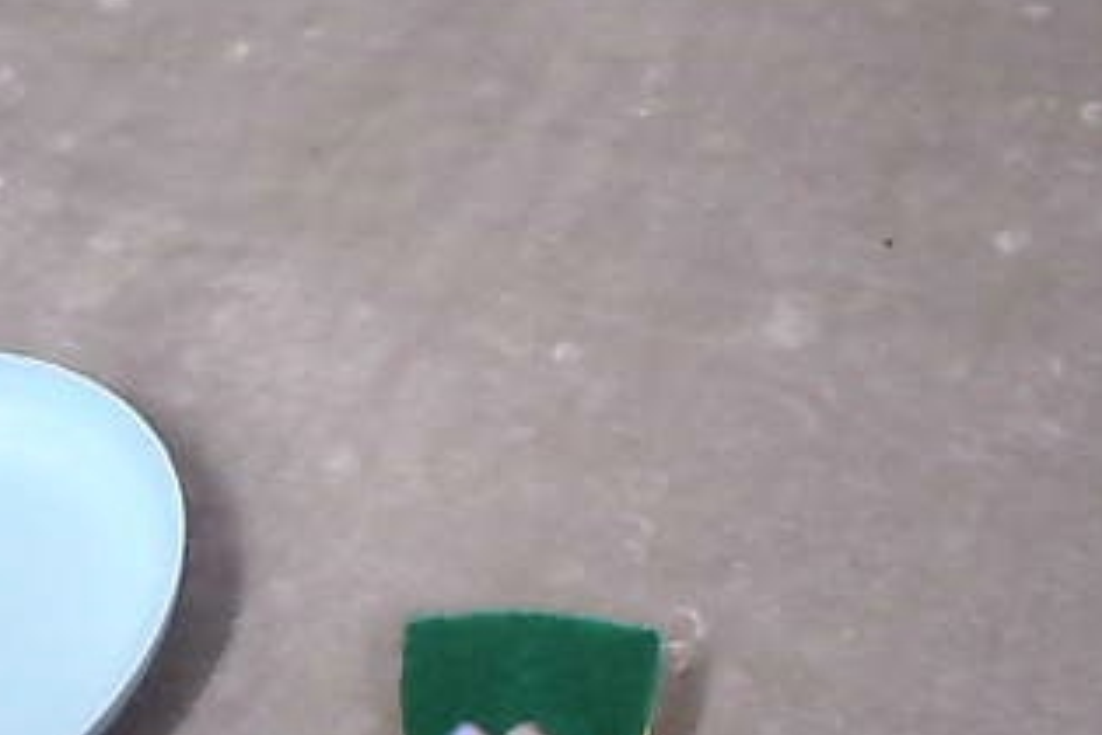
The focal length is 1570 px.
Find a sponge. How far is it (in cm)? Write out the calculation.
Position in the image: (578, 677)
Edges: (404, 682), (654, 716)
Span in pixels = sqrt((654 - 404)^2 + (716 - 682)^2) = 252 px
True span ≈ 6.4 cm
Depth = focal length * true span / span in pixels = 1570 * 6.4 / 252 = 39.9 cm
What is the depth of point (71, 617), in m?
0.464
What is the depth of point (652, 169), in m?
0.595
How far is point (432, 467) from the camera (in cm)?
50.0
